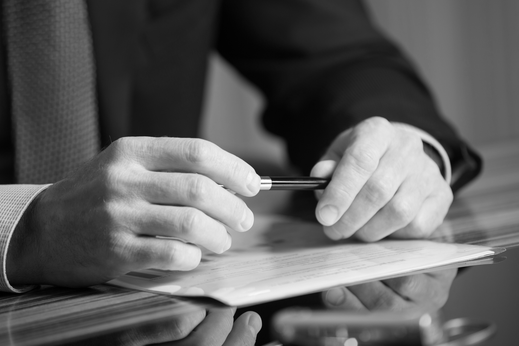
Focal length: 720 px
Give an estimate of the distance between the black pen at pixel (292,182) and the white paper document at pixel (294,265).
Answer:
Roughly 2.1 inches in a straight line.
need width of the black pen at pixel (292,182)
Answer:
0.3 inches wide.
